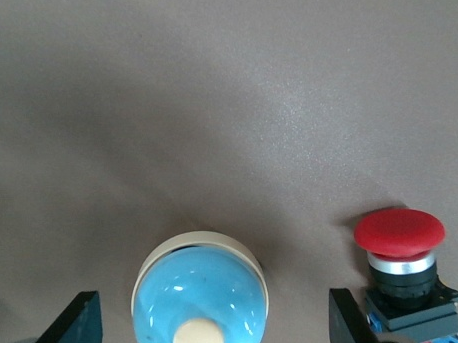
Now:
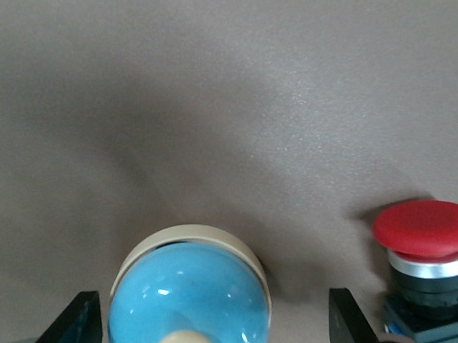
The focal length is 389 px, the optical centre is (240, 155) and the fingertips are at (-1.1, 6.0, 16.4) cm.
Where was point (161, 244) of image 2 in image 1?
[176, 248]
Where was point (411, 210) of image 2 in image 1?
[386, 218]
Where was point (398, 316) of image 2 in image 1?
[376, 307]
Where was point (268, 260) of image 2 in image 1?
[265, 260]
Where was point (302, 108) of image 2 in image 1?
[294, 132]
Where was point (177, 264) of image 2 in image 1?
[190, 265]
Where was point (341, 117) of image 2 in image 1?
[327, 139]
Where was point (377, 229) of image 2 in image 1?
[358, 234]
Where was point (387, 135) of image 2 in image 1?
[366, 154]
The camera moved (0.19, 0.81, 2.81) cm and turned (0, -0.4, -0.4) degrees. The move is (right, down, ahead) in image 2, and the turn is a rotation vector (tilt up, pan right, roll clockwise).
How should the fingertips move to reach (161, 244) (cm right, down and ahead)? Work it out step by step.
Same point in image 1: (176, 248)
Lens distortion: small
Corrected for the turn = (176, 248) rotated by (0, 0.4, 0.4) degrees = (178, 247)
Parallax in x = 178 - 161 = 17 px
Pixels from centre = 178 - 240 = -62 px
Depth = (focal length * move right - pixels from centre * move ahead) / parallax = (389 * 0.19 - (-62) * 2.81) / 17 = (73.91 - (-174.22)) / 17 = 248.13 / 17 = 14.6 cm
Right of the camera = (x - centre x) * depth / focal length = (161 - 240) * 14.6 / 389 = -3.0 cm
Down from the camera = (y - centre y) * depth / focal length = (244 - 155) * 14.6 / 389 = 3.3 cm
From the fingertips = (right, down, depth) - fingertips = (-3.0, 3.3, 14.6) - (-1.1, 6.0, 16.4) = (-1.9, -2.7, -1.8) cm
Would the fingertips close on that exact spot? no
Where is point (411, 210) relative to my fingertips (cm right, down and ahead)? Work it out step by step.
Same point in image 1: (386, 218)
Lens distortion: small
Corrected for the turn = (386, 218) rotated by (0, 0.4, 0.4) degrees = (389, 219)
Parallax in x = 389 - 411 = -22 px
Pixels from centre = 389 - 240 = 149 px
Depth = (focal length * move right - pixels from centre * move ahead) / parallax = (389 * 0.19 - 149 * 2.81) / (-22) = (73.91 - 418.69) / (-22) = -344.78 / (-22) = 15.7 cm
Right of the camera = (x - centre x) * depth / focal length = (411 - 240) * 15.7 / 389 = 6.9 cm
Down from the camera = (y - centre y) * depth / focal length = (210 - 155) * 15.7 / 389 = 2.2 cm
From the fingertips = (right, down, depth) - fingertips = (6.9, 2.2, 15.7) - (-1.1, 6.0, 16.4) = (8.0, -3.8, -0.7) cm
Would the fingertips close on that exact spot? no
